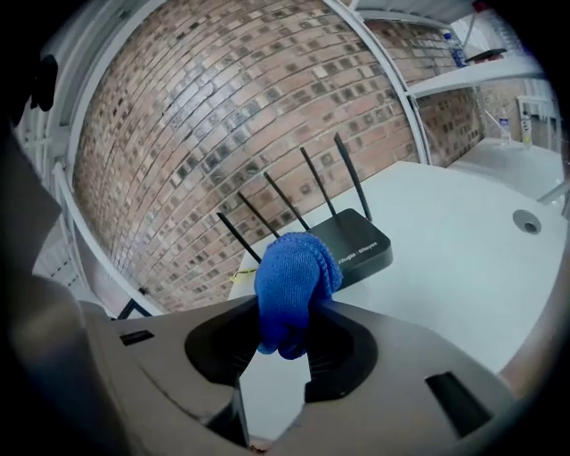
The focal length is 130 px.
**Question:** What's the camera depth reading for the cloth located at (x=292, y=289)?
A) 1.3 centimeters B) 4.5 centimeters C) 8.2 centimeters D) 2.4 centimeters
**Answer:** C

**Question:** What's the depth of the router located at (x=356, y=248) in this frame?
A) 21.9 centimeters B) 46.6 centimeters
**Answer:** A

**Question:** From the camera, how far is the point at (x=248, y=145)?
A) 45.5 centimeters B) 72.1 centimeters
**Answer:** A

